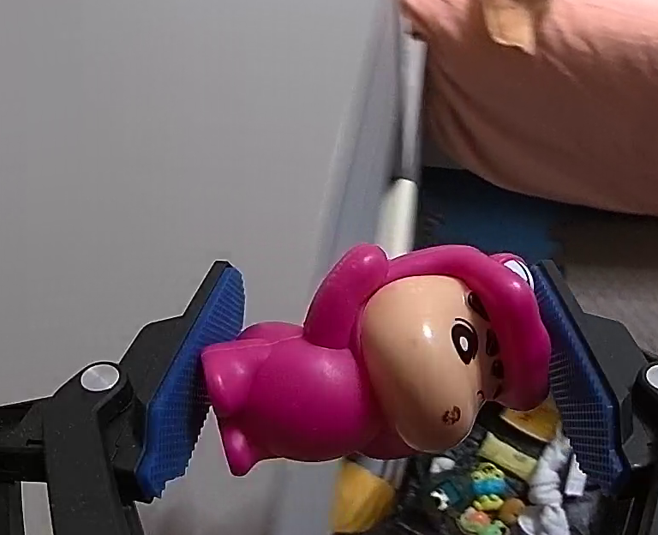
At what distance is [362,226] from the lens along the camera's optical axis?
1.024 feet

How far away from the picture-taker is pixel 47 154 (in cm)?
24.4

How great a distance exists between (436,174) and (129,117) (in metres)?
0.916

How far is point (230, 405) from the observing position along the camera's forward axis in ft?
0.283

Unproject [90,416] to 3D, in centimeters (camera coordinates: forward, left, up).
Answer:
(7.2, 3.6, -2.4)

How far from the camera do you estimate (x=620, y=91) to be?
2.296 ft

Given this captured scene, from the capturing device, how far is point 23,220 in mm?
225

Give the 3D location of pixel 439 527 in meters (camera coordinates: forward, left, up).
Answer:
(0.678, -0.143, -0.378)

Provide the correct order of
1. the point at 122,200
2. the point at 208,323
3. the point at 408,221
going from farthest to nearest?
the point at 408,221 → the point at 122,200 → the point at 208,323

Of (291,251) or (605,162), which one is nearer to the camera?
(291,251)

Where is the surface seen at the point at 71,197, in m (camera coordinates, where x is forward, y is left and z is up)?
(0.228, 0.122, 0.027)

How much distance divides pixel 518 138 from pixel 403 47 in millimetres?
455

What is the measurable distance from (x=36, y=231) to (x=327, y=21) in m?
0.188

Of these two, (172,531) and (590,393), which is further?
(172,531)

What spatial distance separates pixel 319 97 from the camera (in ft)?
0.784

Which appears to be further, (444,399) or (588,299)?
(588,299)

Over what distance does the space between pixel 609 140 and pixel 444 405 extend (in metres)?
0.871

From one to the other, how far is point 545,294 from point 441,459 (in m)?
0.793

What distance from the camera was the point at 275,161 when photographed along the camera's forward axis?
0.224 metres

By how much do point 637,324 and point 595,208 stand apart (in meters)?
0.270

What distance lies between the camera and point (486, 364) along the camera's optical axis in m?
0.087

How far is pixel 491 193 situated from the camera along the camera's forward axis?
1055mm

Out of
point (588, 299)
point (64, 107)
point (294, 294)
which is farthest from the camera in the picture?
point (588, 299)
